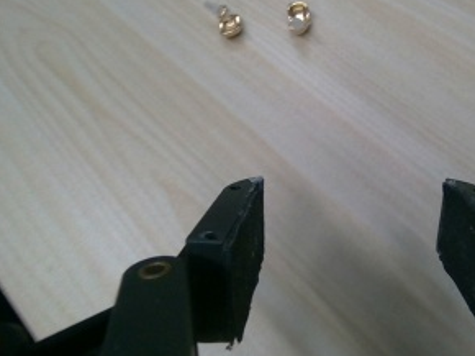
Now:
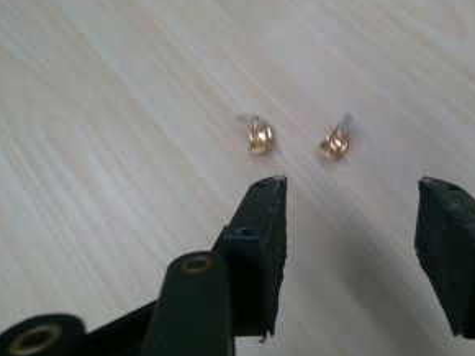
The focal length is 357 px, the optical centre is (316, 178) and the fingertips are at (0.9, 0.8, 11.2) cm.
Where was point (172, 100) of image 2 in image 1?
[149, 11]
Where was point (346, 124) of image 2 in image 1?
[309, 5]
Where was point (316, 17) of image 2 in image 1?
out of view
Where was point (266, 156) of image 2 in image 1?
[236, 42]
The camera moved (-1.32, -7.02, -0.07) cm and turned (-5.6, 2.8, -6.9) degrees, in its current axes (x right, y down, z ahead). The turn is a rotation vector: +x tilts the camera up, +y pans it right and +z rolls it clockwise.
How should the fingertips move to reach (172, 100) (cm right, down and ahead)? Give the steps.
Same point in image 1: (149, 11)
Lens distortion: small
With the camera's turn undone = (149, 11) rotated by (5.6, -2.8, 6.9) degrees = (142, -60)
Disparity in y = -60 - 100 = -160 px
Pixels from centre = -60 - 178 = -238 px
Depth = (focal length · move down - pixels from centre · move ahead) / disparity = (357 · (-7.02) - (-238) · (-0.07)) / (-160) = (-2506.14 - 16.66) / (-160) = -2522.8 / (-160) = 15.8 cm
Right of the camera = (x - centre x) · depth / focal length = (172 - 316) · 15.8 / 357 = -6.4 cm
Down from the camera = (y - centre y) · depth / focal length = (100 - 178) · 15.8 / 357 = -3.5 cm
From the fingertips = (right, down, depth) - fingertips = (-6.4, -3.5, 15.8) - (0.9, 0.8, 11.2) = (-7.3, -4.3, 4.6) cm
Would closing now pinch that exact spot? no
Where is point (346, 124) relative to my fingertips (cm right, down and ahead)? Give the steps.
Same point in image 1: (309, 5)
Lens distortion: small
With the camera's turn undone = (309, 5) rotated by (5.6, -2.8, 6.9) degrees = (315, -41)
Disparity in y = -41 - 124 = -165 px
Pixels from centre = -41 - 178 = -219 px
Depth = (focal length · move down - pixels from centre · move ahead) / disparity = (357 · (-7.02) - (-219) · (-0.07)) / (-165) = (-2506.14 - 15.33) / (-165) = -2521.47 / (-165) = 15.3 cm
Right of the camera = (x - centre x) · depth / focal length = (346 - 316) · 15.3 / 357 = 1.3 cm
Down from the camera = (y - centre y) · depth / focal length = (124 - 178) · 15.3 / 357 = -2.3 cm
From the fingertips = (right, down, depth) - fingertips = (1.3, -2.3, 15.3) - (0.9, 0.8, 11.2) = (0.4, -3.1, 4.1) cm
Would closing now pinch that exact spot? no
